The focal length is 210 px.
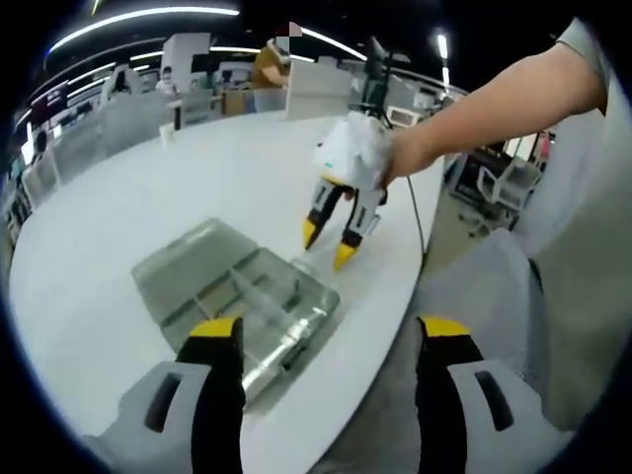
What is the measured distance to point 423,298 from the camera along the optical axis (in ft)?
0.911

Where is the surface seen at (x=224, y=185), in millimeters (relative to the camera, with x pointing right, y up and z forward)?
(-230, 104, 435)

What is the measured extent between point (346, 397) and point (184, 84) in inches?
168.65

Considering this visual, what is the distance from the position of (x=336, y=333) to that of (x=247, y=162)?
19.76 inches

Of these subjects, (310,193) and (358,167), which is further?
(310,193)

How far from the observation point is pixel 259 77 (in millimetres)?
1166

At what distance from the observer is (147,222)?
0.987 feet

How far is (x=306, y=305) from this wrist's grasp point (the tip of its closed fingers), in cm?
13.1

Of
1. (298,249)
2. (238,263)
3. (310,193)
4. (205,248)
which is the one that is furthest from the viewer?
(310,193)

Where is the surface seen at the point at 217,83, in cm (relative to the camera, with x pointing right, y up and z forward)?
(-202.8, 278.0, 286.2)

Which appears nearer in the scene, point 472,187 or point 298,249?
point 298,249

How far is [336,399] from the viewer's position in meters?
0.165

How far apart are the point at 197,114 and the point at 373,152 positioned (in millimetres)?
2930

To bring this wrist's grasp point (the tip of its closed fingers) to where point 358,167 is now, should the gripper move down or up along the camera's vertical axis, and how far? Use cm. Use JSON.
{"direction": "up", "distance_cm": 11.0}

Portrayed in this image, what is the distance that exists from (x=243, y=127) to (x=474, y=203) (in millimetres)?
2999

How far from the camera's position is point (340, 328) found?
0.767ft

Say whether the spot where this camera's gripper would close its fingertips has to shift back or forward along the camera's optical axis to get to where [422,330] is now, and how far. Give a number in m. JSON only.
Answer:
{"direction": "back", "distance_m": 0.037}

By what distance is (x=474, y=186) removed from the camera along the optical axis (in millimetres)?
2444

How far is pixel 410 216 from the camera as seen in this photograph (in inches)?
18.08

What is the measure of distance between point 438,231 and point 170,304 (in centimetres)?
207.4

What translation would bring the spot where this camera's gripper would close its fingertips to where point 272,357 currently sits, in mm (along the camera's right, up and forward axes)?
(-54, -86, 65)

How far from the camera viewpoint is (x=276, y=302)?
0.245 meters

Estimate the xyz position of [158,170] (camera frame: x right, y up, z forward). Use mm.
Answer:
(-496, 179, 461)

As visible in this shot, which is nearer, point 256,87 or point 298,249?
point 298,249

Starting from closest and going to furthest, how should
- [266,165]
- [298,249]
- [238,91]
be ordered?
[298,249] < [266,165] < [238,91]

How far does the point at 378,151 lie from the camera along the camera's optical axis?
17.4 cm

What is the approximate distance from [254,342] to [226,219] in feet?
0.751
